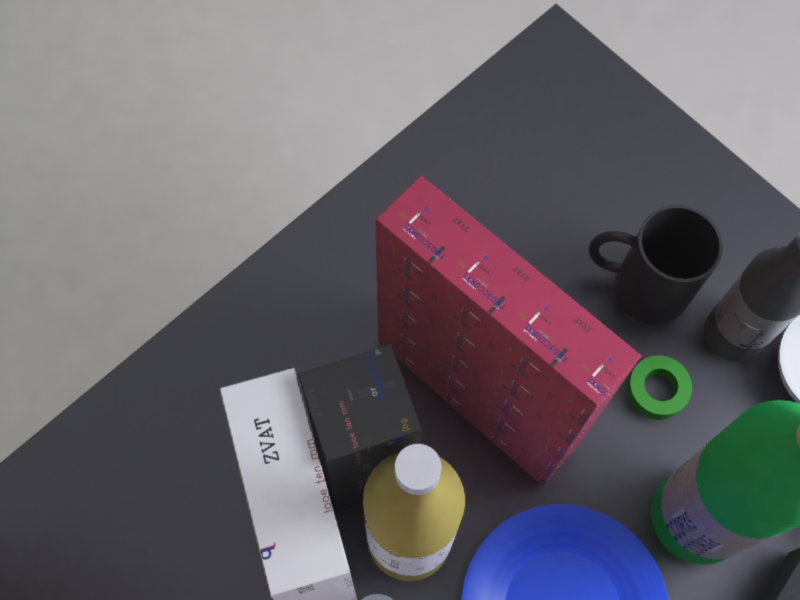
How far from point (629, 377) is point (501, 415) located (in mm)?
169

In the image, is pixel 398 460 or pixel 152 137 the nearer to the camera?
pixel 398 460

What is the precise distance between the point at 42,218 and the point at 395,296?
1.295 metres

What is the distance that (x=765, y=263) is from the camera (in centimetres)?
90.8

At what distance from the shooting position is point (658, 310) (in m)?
1.022

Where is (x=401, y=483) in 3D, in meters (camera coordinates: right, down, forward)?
(0.001, 0.118, 0.698)

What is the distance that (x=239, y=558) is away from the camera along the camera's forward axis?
3.191 ft

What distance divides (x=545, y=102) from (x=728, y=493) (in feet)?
1.674

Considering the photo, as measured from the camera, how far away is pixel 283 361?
3.411 feet

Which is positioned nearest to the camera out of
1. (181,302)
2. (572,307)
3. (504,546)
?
(572,307)

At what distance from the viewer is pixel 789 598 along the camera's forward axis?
2.998 feet

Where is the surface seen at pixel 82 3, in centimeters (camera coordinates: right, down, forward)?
(-63.7, -59.5, 217.2)

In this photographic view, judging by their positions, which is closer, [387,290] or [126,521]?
[387,290]

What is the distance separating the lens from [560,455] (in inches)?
34.91

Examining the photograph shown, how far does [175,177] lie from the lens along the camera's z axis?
203.4 centimetres

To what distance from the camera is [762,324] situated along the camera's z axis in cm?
94.9

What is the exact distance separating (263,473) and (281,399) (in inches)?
2.26

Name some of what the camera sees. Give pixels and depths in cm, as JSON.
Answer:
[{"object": "box", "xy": [492, 331], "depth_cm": 78.3}]
